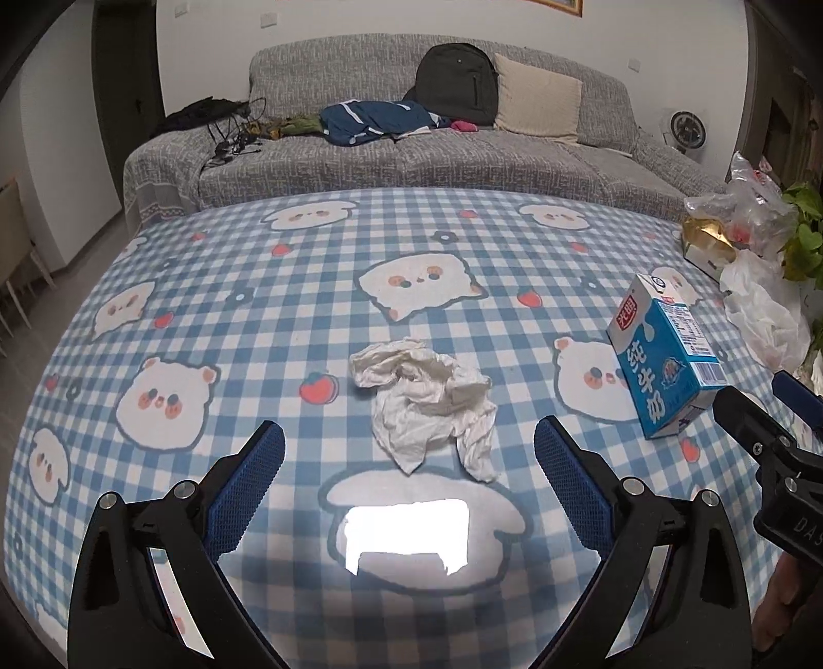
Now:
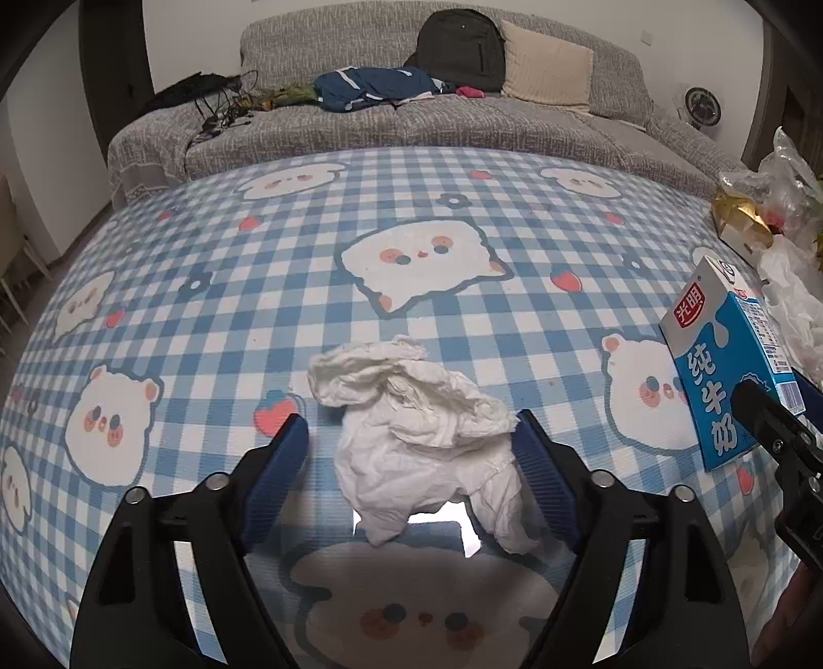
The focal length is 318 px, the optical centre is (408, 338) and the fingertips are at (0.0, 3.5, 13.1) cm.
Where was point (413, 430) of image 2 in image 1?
[420, 394]
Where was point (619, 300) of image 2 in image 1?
[573, 312]
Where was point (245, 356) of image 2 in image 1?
[290, 350]
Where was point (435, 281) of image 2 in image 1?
[429, 299]
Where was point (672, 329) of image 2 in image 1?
[615, 332]
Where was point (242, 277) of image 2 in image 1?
[281, 293]
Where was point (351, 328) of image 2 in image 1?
[369, 331]
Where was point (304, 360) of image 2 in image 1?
[336, 352]
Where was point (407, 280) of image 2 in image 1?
[408, 298]
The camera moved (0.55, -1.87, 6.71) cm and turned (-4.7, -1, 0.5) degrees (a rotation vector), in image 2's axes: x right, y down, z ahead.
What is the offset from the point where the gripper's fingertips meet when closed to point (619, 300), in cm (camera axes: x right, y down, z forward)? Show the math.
Same point in image 1: (573, 312)
Lens distortion: too large to triangulate
Depth ≈ 18.2 cm
Right of the camera ≈ 14.5 cm
Down from the camera ≈ -2.6 cm
Offset = (right, down, depth) − fingertips = (14.5, -2.6, 18.2) − (0.0, 3.5, 13.1) = (14.5, -6.1, 5.1) cm
Between the fingers? no
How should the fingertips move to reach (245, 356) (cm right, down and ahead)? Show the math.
Same point in image 1: (290, 350)
Lens distortion: too large to triangulate
Depth ≈ 15.3 cm
Right of the camera ≈ -8.7 cm
Down from the camera ≈ 1.0 cm
Offset = (right, down, depth) − fingertips = (-8.7, 1.0, 15.3) − (0.0, 3.5, 13.1) = (-8.7, -2.5, 2.2) cm
Between the fingers? no
